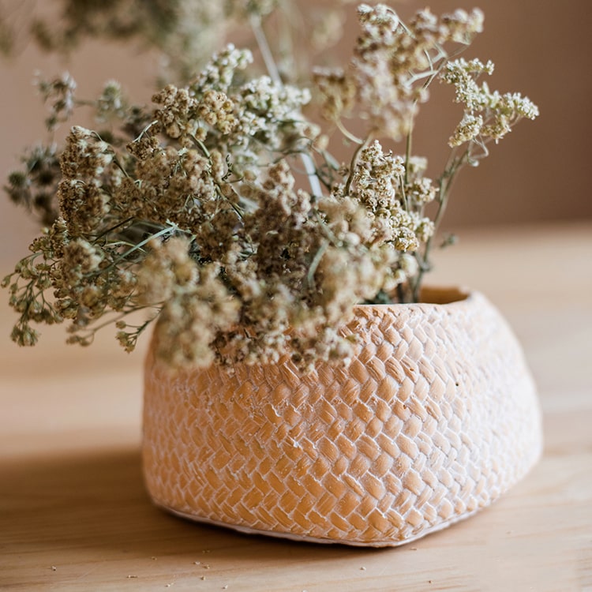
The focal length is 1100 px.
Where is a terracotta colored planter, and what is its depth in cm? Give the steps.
Location: (351, 432)
Edge pixels: (146, 470), (534, 394)
Span in pixels = sqrt((534 - 146)^2 + (470 - 394)^2) = 395 px
Actual span: about 15.5 cm
Depth = focal length * actual span / span in pixels = 1100 * 15.5 / 395 = 43.2 cm
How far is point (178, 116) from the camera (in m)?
0.411
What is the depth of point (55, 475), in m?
0.542
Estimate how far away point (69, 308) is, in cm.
40.2
